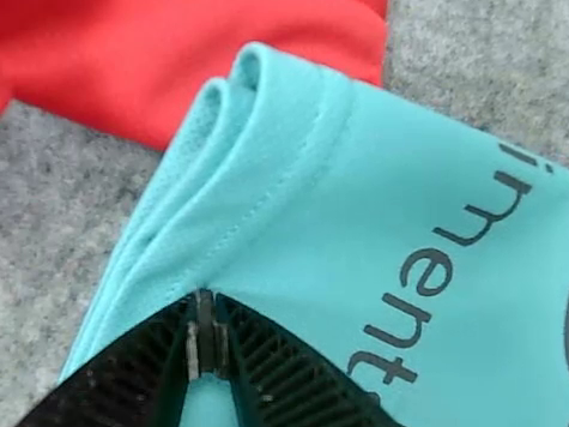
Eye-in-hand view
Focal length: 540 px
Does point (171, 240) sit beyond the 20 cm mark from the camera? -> no
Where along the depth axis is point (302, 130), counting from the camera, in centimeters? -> Close to 11.1 cm.
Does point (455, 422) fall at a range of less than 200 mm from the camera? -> yes
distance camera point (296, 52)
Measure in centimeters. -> 11.5 cm.
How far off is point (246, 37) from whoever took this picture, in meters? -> 0.110 m.
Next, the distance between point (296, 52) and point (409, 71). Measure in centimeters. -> About 3.7 cm apart.
